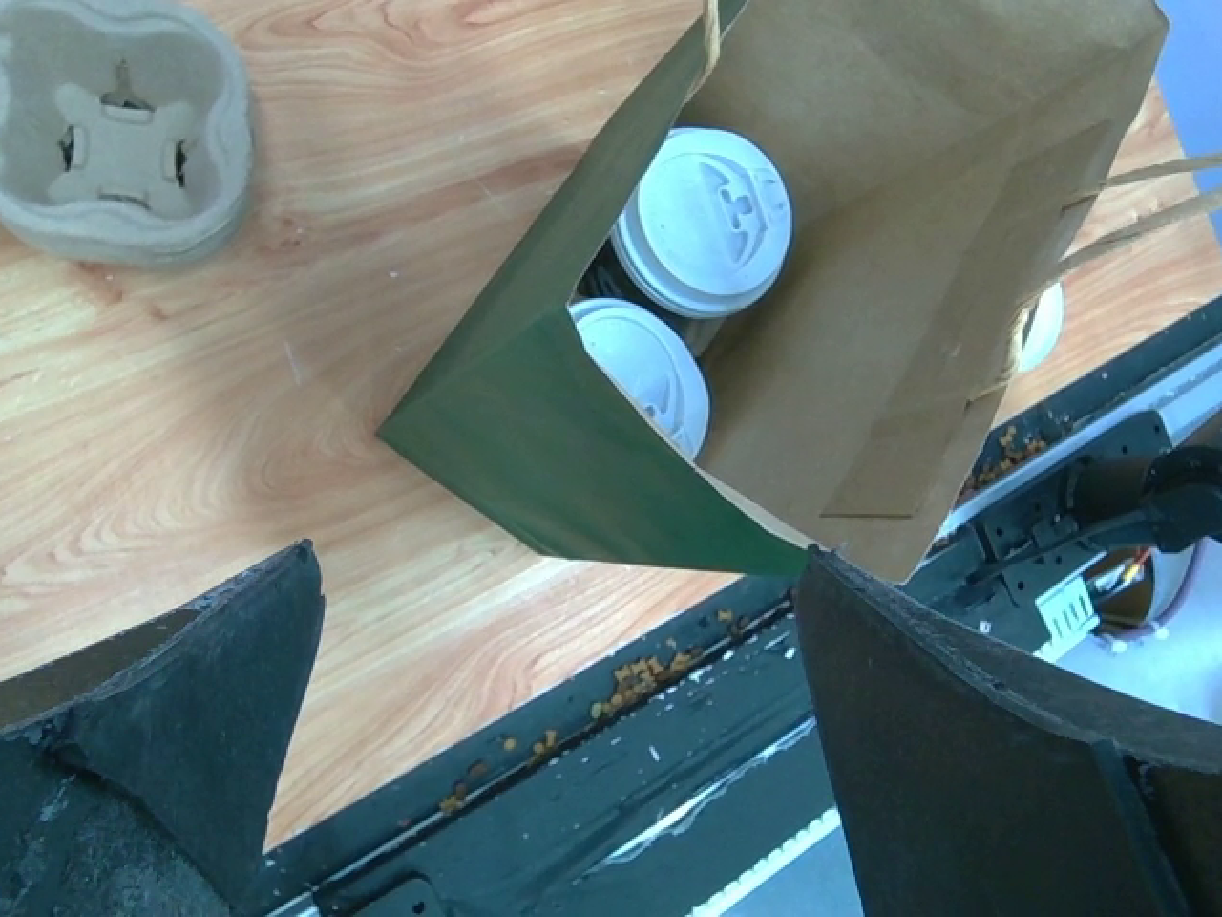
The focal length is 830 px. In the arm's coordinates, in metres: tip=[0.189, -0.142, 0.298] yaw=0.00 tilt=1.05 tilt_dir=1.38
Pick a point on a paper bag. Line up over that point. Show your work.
Paper bag: pixel (936, 115)
Going straight down, the gripper lands at: (377, 569)
Offset right in the image ≈ 0.190 m
Offset up in the image ≈ 0.182 m
Image right, in the arm's axes = (cos(yaw), sin(yaw)) = (cos(0.00), sin(0.00)) = (1.000, 0.000)
Image up, in the arm's axes = (-sin(yaw), cos(yaw)) = (0.000, 1.000)
Move = offset right × image right + offset up × image up = 0.190 × (1.000, 0.000) + 0.182 × (0.000, 1.000) = (0.190, 0.182) m
Goal = tip + move = (0.189, -0.142) + (0.190, 0.182) = (0.379, 0.040) m
Distance to move = √(0.190² + 0.182²) = 0.263 m
Lined up already (within 0.02 m)? 0.263 ≥ 0.02, so no
